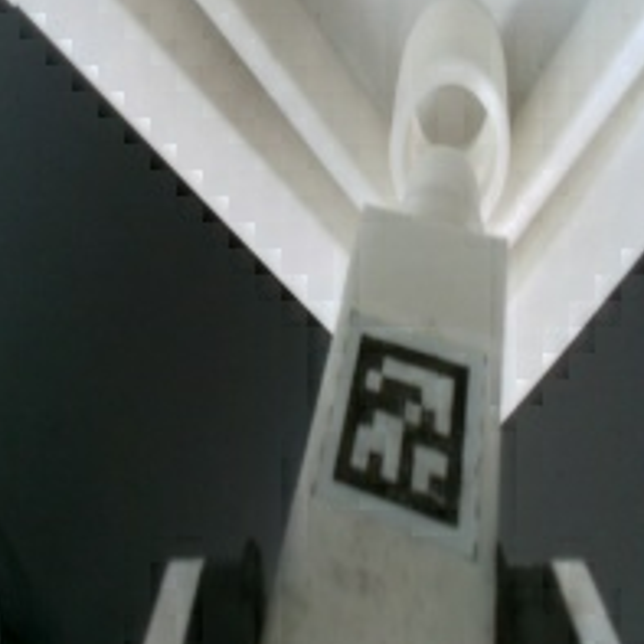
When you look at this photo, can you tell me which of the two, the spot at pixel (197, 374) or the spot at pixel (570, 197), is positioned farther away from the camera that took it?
spot at pixel (197, 374)
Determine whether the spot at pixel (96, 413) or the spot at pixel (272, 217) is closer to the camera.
spot at pixel (272, 217)
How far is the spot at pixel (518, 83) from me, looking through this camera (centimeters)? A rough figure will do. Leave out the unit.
17
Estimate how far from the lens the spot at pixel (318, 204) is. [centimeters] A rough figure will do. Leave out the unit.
17
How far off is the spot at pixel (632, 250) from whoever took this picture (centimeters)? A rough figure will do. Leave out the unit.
15
